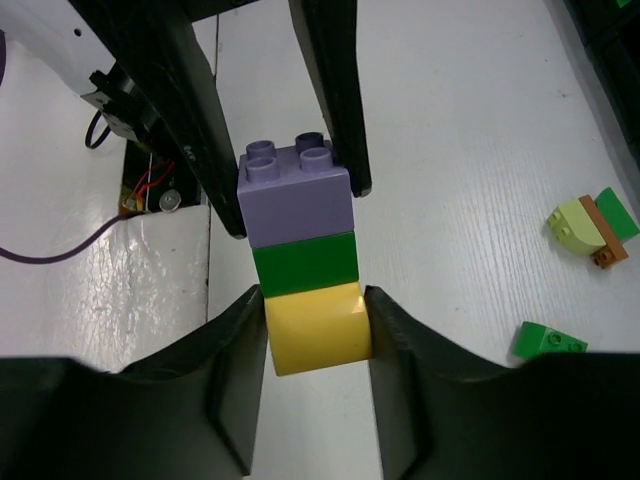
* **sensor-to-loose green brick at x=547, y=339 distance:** 32 centimeters
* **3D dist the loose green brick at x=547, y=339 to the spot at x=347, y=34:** 32 centimeters
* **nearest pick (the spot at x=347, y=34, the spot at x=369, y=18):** the spot at x=347, y=34
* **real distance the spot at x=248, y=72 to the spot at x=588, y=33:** 40 centimeters
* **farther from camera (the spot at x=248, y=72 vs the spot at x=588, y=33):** the spot at x=248, y=72
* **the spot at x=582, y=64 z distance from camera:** 43 centimeters
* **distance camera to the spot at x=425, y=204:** 42 centimeters
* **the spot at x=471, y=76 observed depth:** 46 centimeters
